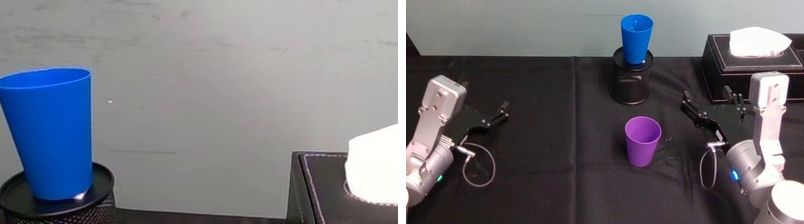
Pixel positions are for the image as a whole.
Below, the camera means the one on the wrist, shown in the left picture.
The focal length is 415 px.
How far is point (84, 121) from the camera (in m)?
0.271
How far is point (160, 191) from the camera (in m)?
0.756
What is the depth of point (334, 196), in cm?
28.0
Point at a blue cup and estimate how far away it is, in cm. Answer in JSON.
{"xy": [51, 133], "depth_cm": 26.1}
